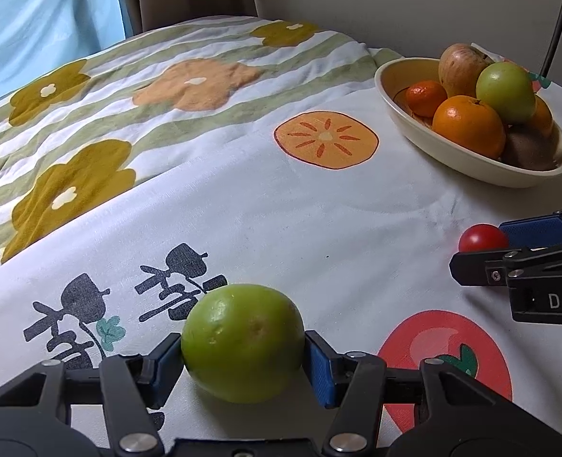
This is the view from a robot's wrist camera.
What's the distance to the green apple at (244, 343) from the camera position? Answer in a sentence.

From the viewpoint of this photo, the green apple at (244, 343) is 115 mm away.

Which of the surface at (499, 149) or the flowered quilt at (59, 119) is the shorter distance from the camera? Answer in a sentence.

Between the surface at (499, 149) and the flowered quilt at (59, 119), the one closer to the camera is the surface at (499, 149).

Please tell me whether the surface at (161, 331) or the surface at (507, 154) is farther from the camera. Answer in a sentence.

Measured from the camera, the farther of the surface at (161, 331) and the surface at (507, 154) is the surface at (507, 154).

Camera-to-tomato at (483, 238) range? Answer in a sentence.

The z-distance from the camera to the tomato at (483, 238) is 183 mm.

